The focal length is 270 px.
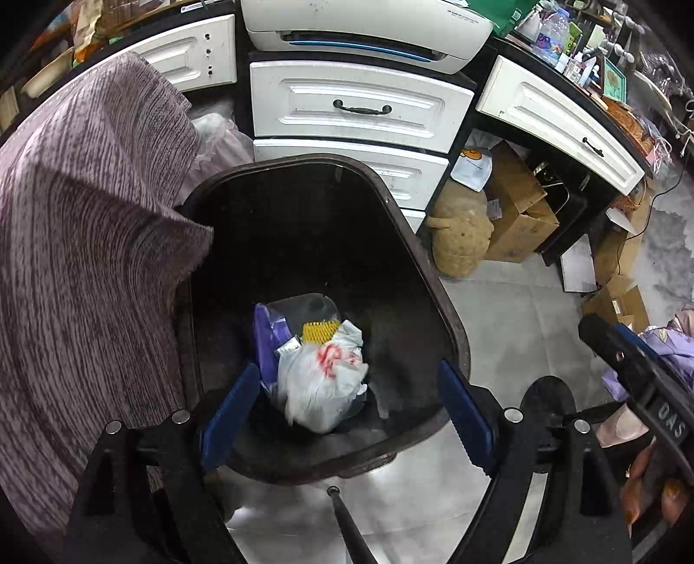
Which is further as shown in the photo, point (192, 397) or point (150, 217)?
point (192, 397)

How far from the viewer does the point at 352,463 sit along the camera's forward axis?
0.142m

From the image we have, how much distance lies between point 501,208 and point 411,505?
3.239 feet

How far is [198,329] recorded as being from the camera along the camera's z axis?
0.187m

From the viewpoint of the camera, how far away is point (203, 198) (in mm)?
233

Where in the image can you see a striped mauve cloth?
(87, 260)

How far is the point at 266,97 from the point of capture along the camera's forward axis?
389mm

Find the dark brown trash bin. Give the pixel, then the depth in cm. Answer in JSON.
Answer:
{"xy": [434, 278], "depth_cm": 21.6}

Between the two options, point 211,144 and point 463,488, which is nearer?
point 211,144

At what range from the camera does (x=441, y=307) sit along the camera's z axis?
205 mm

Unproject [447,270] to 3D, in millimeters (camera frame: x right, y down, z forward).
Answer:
(326, -67, 829)

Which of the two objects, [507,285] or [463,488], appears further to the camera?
[507,285]

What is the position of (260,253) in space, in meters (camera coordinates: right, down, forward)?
(-0.126, -0.055, 0.369)

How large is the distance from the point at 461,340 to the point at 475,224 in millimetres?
664

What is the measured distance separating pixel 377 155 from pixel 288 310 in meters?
0.374

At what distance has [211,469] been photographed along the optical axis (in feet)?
0.191

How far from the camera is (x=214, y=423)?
0.068 meters

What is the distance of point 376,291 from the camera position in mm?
325

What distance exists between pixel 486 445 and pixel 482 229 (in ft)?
2.654
